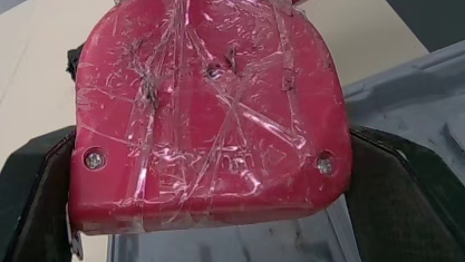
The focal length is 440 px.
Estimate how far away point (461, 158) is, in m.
0.191
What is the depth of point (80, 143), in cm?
8.7
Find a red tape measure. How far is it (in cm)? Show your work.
Position in the image: (205, 116)
Edge pixels: (76, 112), (342, 91)
Size in the image = √((342 − 76)² + (112 − 91)²) = 267 px
Physical size ≈ 5.5 cm
Depth = focal length × physical size / size in the image = 440 × 5.5 / 267 = 9.1 cm
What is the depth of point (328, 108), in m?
0.088
